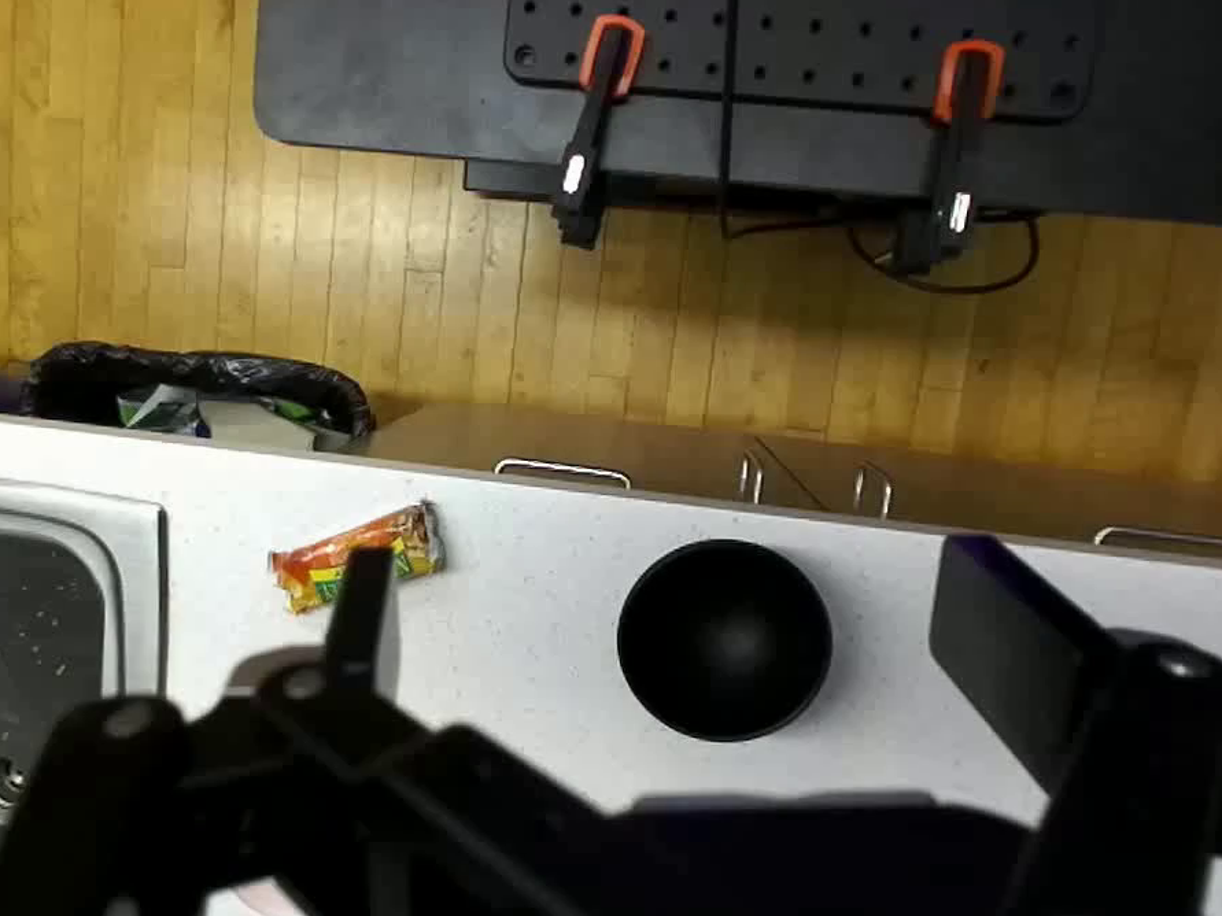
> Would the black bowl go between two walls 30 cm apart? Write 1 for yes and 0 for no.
1
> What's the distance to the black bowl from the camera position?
~64.4 cm.
